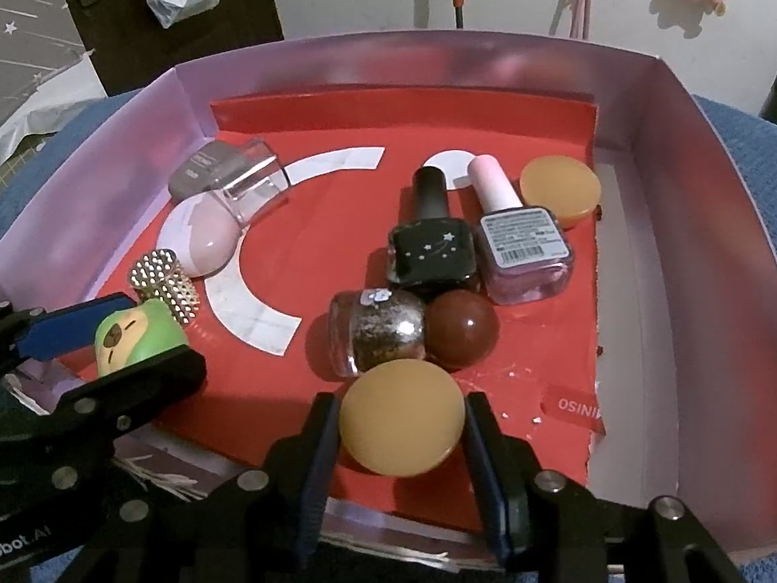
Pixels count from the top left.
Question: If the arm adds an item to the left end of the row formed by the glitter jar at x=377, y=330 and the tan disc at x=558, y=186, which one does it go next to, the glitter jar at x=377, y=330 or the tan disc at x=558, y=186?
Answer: The glitter jar.

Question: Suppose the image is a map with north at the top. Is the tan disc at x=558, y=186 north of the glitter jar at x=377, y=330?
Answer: Yes.

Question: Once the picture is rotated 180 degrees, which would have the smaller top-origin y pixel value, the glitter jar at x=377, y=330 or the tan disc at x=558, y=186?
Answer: The glitter jar.

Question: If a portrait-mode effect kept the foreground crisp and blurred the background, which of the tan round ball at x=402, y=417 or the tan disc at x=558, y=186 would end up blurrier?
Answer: The tan disc.

